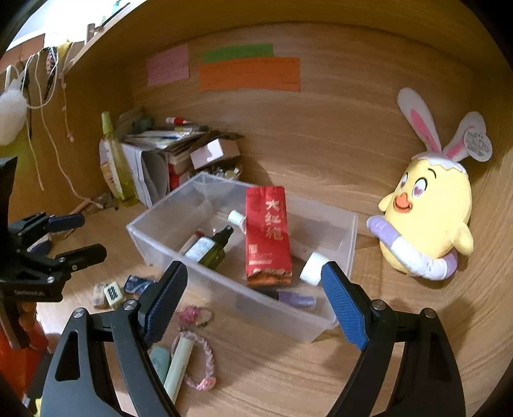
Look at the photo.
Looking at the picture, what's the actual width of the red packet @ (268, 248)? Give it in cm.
5.4 cm
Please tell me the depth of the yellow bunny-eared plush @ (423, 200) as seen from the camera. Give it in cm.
17.6 cm
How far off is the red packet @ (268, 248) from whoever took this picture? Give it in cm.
24.1 cm
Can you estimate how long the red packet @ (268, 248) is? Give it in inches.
5.2 in
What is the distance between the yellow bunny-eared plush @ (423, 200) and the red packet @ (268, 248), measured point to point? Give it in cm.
20.9 cm
